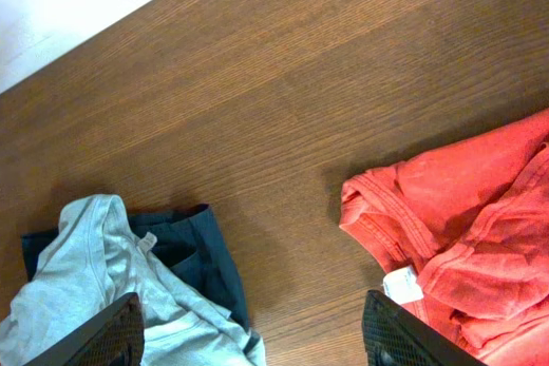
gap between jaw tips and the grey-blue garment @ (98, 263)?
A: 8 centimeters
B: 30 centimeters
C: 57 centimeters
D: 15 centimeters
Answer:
B
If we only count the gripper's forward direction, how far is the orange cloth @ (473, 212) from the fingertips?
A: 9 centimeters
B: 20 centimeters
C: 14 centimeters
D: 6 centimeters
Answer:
B
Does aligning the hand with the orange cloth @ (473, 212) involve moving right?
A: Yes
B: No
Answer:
A
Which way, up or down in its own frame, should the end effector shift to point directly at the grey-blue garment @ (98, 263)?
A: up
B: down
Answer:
B
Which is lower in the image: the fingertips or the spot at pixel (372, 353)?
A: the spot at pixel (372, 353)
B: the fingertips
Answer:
A
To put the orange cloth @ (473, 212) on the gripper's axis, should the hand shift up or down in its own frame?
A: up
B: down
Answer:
B
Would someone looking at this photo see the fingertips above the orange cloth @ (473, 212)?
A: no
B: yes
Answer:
A
